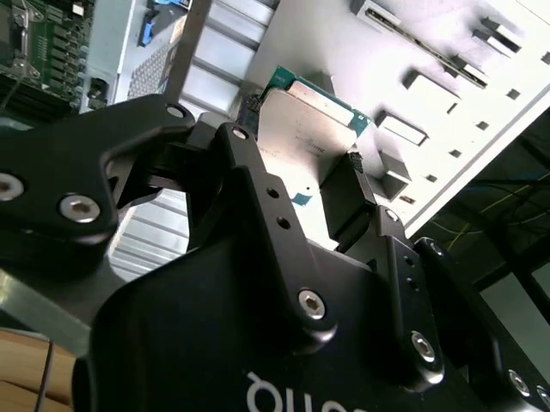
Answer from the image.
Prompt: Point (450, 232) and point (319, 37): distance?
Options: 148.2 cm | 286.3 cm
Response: 148.2 cm

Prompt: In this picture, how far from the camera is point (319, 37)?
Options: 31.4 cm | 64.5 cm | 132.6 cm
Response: 31.4 cm

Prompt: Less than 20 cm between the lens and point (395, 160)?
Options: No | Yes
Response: No

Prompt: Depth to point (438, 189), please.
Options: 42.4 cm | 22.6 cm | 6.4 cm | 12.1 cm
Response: 42.4 cm

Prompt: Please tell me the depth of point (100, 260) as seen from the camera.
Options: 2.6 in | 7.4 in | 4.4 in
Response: 2.6 in

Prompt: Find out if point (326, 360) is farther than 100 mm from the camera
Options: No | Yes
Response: No

